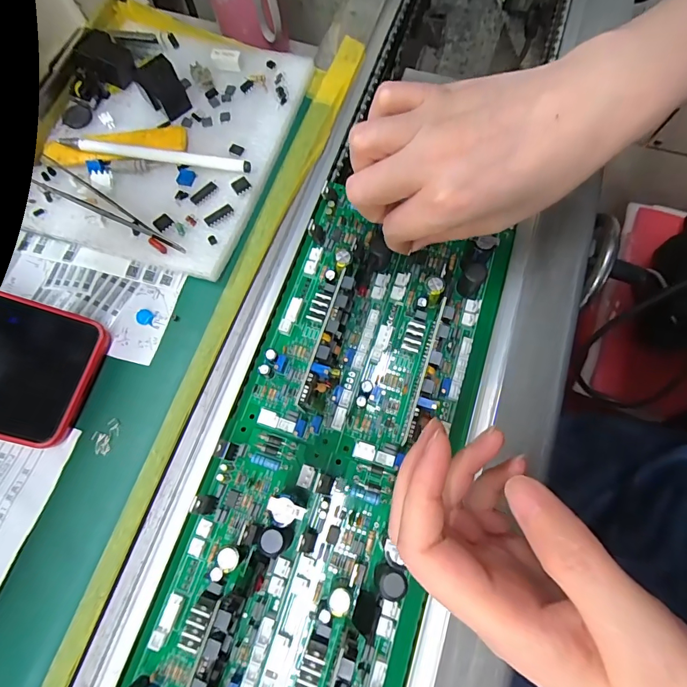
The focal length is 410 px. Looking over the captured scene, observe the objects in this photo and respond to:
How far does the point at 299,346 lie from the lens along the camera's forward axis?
262 millimetres

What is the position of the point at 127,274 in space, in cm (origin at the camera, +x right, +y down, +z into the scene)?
(-13.9, -4.5, 26.7)

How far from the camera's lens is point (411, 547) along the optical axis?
0.466 feet

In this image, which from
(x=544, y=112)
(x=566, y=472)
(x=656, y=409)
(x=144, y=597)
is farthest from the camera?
(x=656, y=409)

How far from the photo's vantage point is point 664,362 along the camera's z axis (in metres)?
0.513

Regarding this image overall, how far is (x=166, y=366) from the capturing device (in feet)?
0.810

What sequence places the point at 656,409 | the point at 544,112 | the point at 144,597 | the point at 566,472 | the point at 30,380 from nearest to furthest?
1. the point at 544,112
2. the point at 144,597
3. the point at 30,380
4. the point at 566,472
5. the point at 656,409

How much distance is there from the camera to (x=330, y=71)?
313 millimetres

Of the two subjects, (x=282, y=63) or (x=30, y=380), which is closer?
(x=30, y=380)

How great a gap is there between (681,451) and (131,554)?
41.3 centimetres

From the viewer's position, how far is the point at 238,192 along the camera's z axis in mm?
270

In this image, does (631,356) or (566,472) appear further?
(631,356)

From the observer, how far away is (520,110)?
0.182m

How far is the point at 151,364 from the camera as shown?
9.81 inches

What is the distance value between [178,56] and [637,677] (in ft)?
1.399

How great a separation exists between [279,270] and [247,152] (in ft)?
0.278

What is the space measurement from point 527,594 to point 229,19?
503 mm

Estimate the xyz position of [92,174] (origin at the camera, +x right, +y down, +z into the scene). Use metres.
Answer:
(-0.166, -0.112, 0.274)

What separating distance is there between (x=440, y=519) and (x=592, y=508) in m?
0.246

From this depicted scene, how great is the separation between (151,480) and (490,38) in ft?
1.940

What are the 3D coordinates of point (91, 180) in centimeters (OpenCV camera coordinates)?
(-16.6, -10.8, 27.3)

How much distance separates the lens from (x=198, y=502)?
0.221m

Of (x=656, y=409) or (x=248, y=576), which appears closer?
(x=248, y=576)
